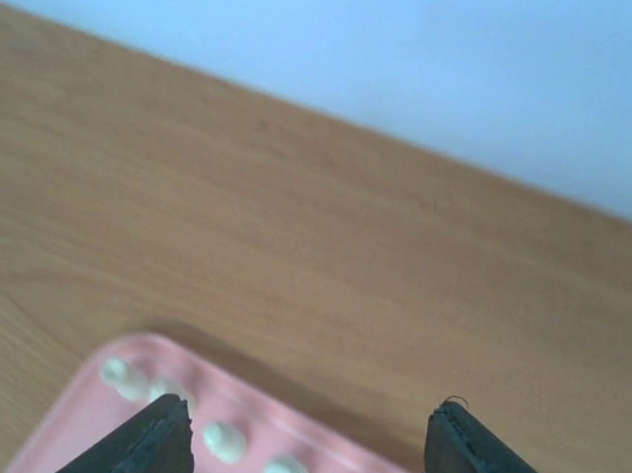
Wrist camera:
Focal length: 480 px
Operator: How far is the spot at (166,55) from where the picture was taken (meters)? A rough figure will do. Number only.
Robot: 0.38
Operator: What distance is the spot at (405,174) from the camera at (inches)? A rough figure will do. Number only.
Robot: 12
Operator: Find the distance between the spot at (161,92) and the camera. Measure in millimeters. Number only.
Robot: 365
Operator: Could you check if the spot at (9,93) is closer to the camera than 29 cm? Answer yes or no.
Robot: no
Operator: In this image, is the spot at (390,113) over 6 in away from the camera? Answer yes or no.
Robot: yes
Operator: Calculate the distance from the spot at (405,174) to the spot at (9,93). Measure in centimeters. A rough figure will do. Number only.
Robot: 31
